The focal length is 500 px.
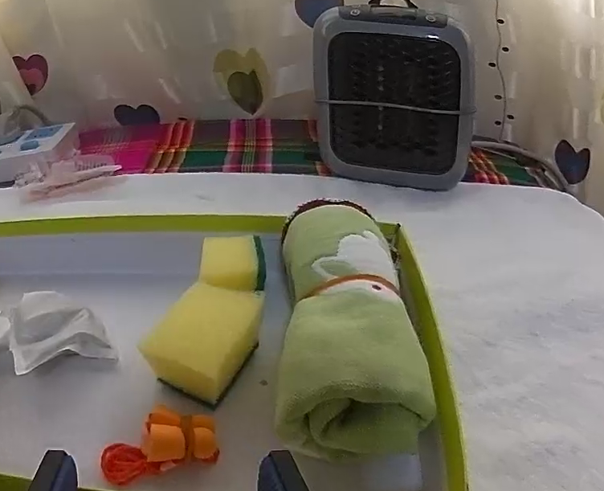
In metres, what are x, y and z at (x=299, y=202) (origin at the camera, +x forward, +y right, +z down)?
(0.339, -0.001, -0.029)

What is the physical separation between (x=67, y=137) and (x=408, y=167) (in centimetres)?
30.6

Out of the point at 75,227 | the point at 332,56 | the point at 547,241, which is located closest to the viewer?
the point at 75,227

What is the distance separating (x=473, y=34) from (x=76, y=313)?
457 mm

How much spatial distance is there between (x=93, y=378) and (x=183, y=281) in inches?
2.85

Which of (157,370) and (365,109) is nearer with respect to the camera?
(157,370)

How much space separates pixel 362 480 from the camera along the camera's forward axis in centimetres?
15.7

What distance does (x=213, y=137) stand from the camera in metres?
0.460

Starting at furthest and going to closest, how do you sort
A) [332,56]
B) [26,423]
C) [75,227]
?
[332,56], [75,227], [26,423]

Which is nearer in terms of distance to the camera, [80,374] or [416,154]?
[80,374]

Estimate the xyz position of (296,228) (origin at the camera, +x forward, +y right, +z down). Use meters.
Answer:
(0.216, -0.002, -0.007)

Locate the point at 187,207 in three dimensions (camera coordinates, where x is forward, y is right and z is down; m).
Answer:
(0.328, -0.076, -0.026)

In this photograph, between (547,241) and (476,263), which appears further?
(547,241)

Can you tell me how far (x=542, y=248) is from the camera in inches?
11.64

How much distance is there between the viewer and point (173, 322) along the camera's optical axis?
0.179 m

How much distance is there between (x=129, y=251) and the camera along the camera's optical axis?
243 millimetres

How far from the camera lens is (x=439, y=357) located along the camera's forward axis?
0.557 feet

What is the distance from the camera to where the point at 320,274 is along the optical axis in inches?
7.54

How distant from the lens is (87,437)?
0.532 feet

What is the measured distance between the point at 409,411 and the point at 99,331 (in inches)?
5.08

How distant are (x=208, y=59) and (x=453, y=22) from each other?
24.9cm

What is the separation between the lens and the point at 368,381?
0.147 meters

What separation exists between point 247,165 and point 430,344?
0.266 metres
